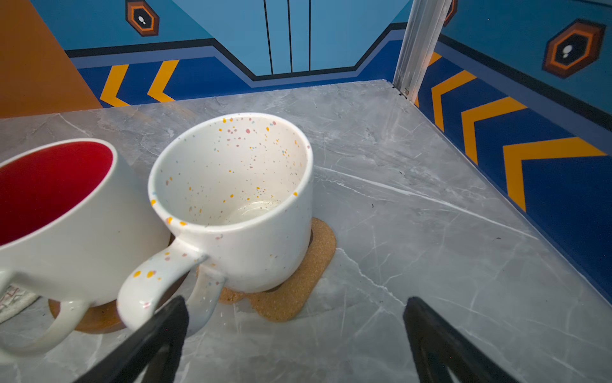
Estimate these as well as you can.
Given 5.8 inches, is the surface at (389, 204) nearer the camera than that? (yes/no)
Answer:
No
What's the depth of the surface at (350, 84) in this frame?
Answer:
16.0 inches
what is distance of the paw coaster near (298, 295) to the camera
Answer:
6.5 inches
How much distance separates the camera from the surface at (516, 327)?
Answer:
6.0 inches
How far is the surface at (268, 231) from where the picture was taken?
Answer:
4.0 inches
